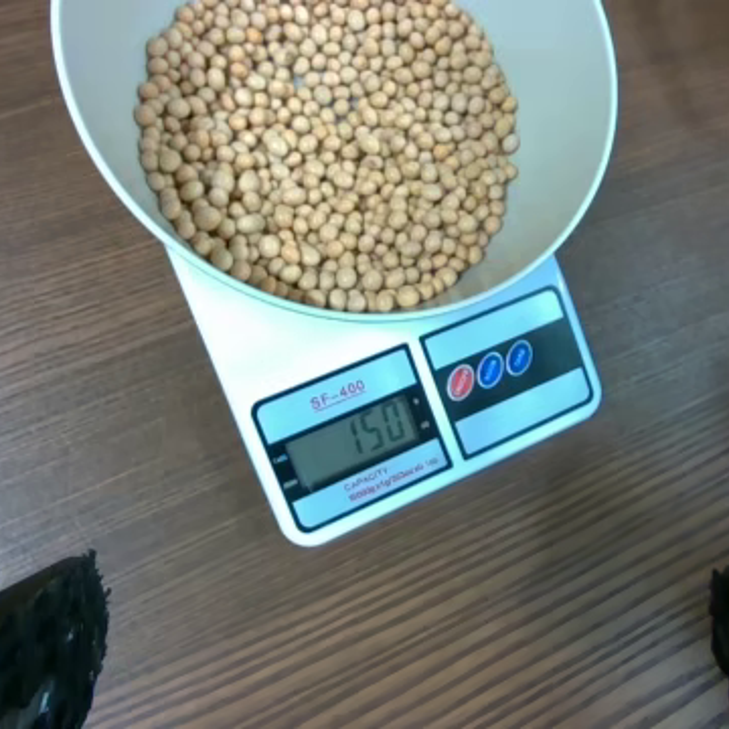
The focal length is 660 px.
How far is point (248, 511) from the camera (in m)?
0.267
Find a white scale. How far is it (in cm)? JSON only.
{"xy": [379, 408], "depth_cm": 26.7}
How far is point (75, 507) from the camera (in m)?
0.251
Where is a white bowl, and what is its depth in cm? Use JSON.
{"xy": [551, 39], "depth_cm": 23.7}
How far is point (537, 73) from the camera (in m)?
0.247
